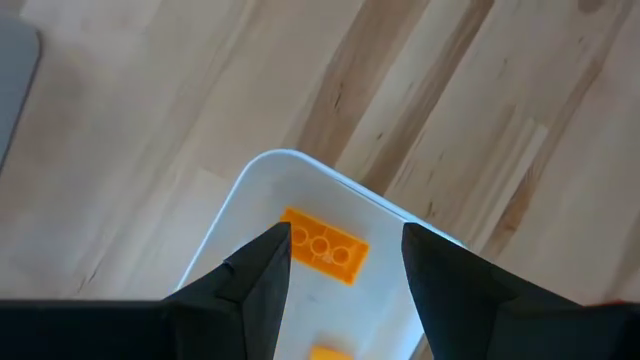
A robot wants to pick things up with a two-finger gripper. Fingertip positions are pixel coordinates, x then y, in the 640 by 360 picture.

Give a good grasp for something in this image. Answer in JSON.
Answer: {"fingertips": [[304, 273], [335, 209]]}

